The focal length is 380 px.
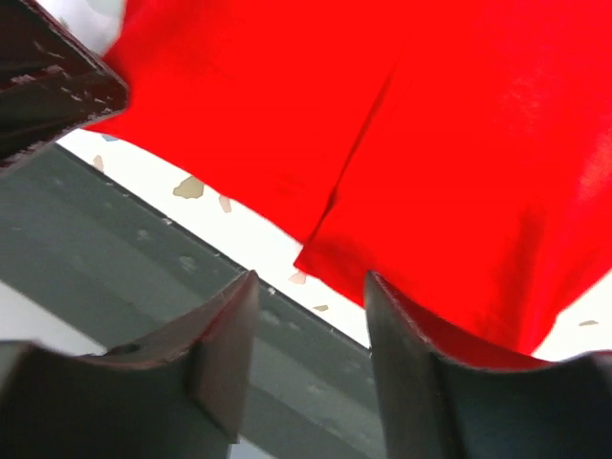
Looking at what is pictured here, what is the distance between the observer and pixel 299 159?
0.17 metres

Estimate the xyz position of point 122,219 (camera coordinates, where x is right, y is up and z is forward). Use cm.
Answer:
(-10.4, 0.9, 20.4)

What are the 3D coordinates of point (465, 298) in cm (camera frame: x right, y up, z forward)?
(7.1, -3.0, 17.6)

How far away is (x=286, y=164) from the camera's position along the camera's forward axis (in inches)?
6.67

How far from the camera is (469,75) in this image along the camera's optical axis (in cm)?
13.9

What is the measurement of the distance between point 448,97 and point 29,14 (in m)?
0.14

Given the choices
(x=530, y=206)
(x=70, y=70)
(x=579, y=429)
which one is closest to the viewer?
(x=579, y=429)

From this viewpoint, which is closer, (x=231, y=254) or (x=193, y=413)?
(x=193, y=413)

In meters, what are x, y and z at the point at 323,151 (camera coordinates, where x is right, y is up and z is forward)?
(0.004, 0.036, 0.162)

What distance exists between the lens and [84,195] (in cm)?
20.4

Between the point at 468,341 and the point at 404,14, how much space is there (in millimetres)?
118

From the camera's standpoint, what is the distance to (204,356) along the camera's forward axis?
7.7 centimetres

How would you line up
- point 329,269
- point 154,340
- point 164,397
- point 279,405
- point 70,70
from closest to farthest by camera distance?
point 164,397, point 154,340, point 70,70, point 329,269, point 279,405

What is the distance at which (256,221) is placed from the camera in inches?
7.45

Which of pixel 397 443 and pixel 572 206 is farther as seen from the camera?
pixel 572 206

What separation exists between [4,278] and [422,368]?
27.4cm

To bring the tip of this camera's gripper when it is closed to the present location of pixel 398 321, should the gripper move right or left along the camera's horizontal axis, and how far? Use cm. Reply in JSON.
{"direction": "right", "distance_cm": 2.2}

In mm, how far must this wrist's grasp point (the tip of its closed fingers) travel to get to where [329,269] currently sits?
38

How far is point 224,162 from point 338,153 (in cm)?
5.5

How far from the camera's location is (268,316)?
208mm

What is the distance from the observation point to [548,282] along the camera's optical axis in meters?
0.16

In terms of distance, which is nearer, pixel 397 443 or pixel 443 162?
pixel 397 443

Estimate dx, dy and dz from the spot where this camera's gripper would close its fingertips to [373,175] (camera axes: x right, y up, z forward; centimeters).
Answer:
(2.7, 4.4, 1.3)

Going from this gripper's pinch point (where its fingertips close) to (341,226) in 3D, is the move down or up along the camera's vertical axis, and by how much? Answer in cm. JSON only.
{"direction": "up", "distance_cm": 2.2}

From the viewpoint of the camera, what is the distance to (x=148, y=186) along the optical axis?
195mm

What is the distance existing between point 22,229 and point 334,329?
0.629 feet

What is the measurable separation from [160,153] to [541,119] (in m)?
0.17
